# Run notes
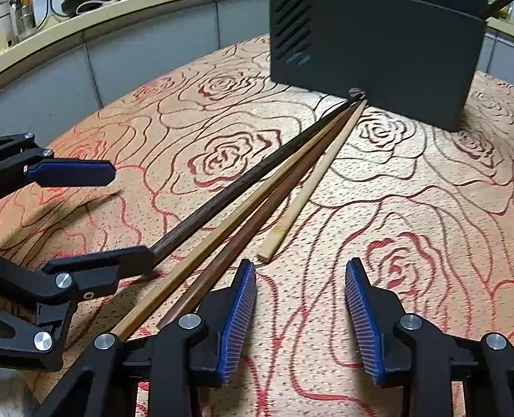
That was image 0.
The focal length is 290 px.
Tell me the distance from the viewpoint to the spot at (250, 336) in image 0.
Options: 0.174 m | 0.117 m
0.117 m
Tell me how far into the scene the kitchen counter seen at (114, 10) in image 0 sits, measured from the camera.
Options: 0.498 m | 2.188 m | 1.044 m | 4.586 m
0.498 m
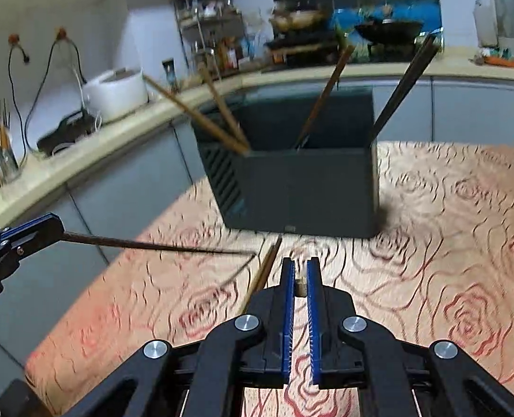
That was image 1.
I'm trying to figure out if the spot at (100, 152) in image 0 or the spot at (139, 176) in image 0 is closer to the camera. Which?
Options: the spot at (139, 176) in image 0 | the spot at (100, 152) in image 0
the spot at (139, 176) in image 0
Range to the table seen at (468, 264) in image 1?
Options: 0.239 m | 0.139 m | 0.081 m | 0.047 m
0.239 m
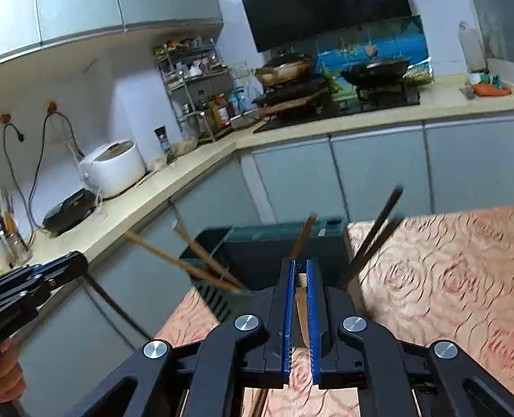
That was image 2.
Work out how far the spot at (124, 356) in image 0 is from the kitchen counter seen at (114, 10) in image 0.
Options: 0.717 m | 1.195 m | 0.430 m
0.717 m
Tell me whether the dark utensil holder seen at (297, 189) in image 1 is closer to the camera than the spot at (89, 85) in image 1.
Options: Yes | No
Yes
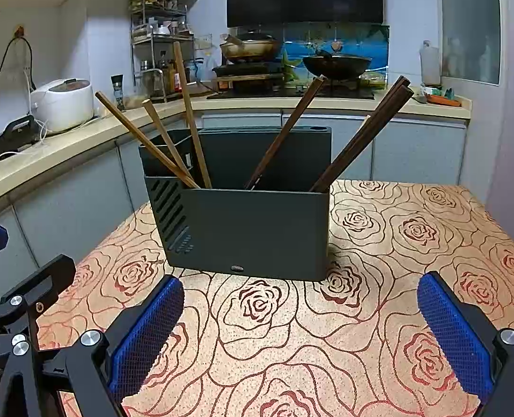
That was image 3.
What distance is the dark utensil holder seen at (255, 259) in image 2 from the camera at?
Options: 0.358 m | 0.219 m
0.358 m
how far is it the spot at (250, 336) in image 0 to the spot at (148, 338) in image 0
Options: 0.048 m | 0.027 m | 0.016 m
0.048 m
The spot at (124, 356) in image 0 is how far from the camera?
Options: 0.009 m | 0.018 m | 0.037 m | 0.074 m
0.074 m
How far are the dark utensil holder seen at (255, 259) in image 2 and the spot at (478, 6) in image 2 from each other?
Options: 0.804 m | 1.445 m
1.445 m
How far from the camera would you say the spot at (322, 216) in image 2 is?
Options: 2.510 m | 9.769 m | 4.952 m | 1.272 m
1.272 m
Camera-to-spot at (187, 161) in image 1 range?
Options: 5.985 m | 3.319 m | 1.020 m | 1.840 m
1.020 m
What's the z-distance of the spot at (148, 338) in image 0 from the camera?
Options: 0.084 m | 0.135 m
0.084 m
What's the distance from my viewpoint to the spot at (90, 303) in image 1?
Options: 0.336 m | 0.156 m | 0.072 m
0.336 m
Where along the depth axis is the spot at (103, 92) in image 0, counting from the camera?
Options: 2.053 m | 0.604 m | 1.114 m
0.604 m
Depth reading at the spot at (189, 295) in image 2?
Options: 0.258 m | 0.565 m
0.565 m
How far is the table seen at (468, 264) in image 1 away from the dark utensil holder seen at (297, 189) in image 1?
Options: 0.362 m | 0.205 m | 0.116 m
0.205 m
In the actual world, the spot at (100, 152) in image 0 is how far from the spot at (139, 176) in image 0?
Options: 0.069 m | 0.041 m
0.069 m
